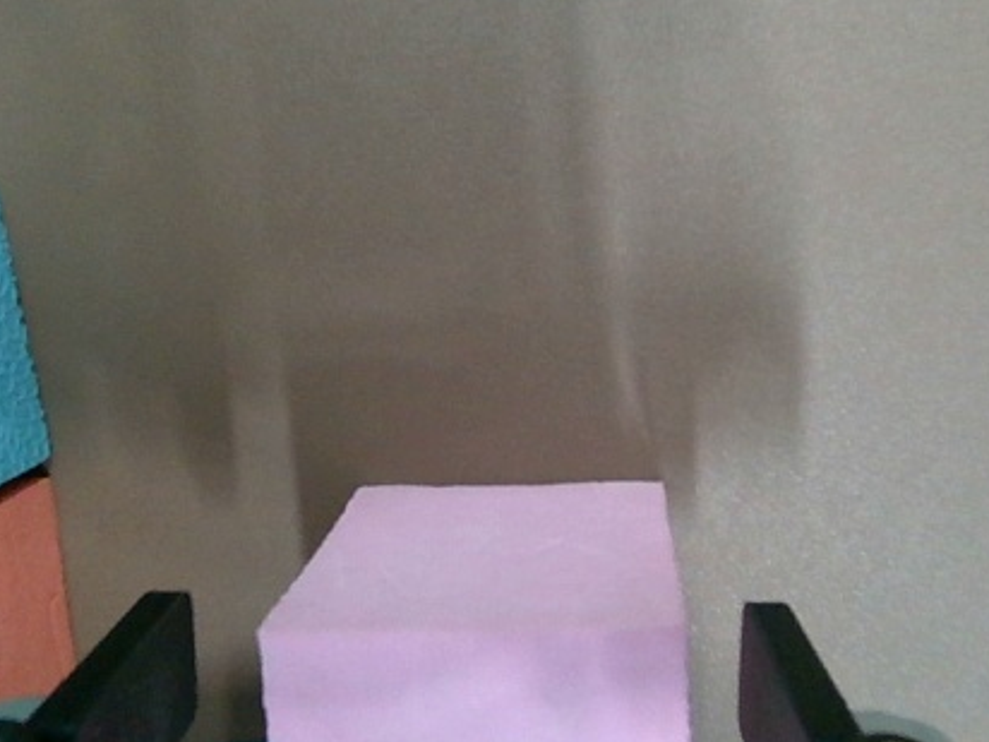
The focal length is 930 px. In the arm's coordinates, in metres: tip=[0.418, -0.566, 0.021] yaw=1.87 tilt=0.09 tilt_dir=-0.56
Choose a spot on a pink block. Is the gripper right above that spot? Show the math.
Pink block: at (474, 673)
Where the gripper would land: (470, 648)
Offset right in the image ~ 0.006 m
Offset up in the image ~ 0.015 m, ignoring height (the point only appears below the landing spot because of the viewpoint)
Image right, in the arm's axes = (cos(yaw), sin(yaw)) = (cos(1.87), sin(1.87)) = (-0.295, 0.956)
Image up, in the arm's axes = (-sin(yaw), cos(yaw)) = (-0.956, -0.295)
Move = offset right * image right + offset up * image up = 0.006 * (-0.295, 0.956) + 0.015 * (-0.956, -0.295) = (-0.016, 0.001) m
Target = tip + move = (0.418, -0.566) + (-0.016, 0.001) = (0.402, -0.565) m
Distance to move = sqrt((-0.016)**2 + 0.001**2) = 0.016 m
Lined up (within 0.02 m)? 0.016 < 0.02, so yes
